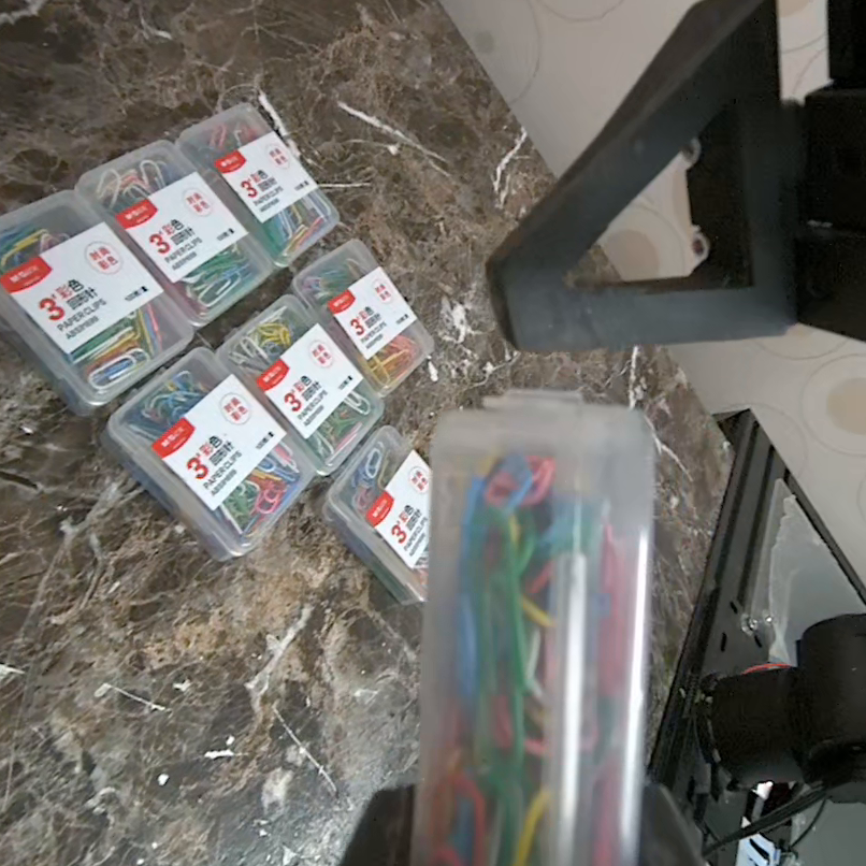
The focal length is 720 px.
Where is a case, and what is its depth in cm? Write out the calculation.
Position in the image: (61, 280)
Endpoints: (15, 343), (127, 240)
Size in the image = sqrt((127 - 15)^2 + (343 - 240)^2) = 152 px
Real size: about 5.5 cm
Depth = focal length * real size / size in the image = 720 * 5.5 / 152 = 26.1 cm
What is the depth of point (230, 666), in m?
0.285
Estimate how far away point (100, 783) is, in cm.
24.2
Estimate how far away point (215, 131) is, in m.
0.340
